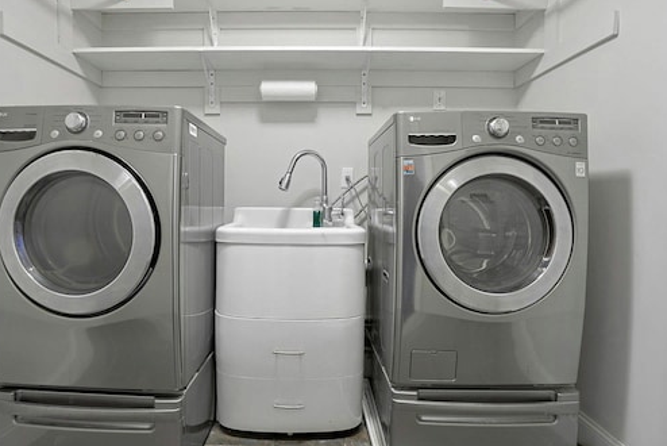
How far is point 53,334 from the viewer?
3.83 feet

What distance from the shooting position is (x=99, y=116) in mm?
1158

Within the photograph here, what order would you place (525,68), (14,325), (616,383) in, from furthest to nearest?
(525,68) > (616,383) > (14,325)

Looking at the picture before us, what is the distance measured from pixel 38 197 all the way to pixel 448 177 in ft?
4.38

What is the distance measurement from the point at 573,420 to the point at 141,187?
1.59 meters

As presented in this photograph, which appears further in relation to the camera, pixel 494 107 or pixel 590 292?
pixel 494 107

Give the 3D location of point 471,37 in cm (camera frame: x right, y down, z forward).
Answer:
(75, -103, 218)

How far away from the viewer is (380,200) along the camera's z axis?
164cm

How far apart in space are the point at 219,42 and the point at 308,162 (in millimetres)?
820

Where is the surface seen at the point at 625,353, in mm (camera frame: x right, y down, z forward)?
(985, 440, 1393)

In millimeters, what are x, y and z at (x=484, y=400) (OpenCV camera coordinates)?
(493, 586, 1327)

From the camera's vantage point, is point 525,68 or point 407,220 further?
point 525,68

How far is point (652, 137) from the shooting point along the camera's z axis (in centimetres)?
130

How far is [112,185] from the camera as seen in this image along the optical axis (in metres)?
1.15

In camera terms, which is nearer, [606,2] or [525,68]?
[606,2]

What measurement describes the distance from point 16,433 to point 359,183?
174 centimetres

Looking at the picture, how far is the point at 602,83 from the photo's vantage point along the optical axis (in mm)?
1507

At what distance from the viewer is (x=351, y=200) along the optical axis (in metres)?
2.14

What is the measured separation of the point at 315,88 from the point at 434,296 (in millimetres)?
1240

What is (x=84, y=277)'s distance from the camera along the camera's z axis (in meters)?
1.23

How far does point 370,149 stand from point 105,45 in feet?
5.19

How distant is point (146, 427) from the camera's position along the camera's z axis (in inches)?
47.6

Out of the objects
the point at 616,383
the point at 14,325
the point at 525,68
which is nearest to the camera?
the point at 14,325
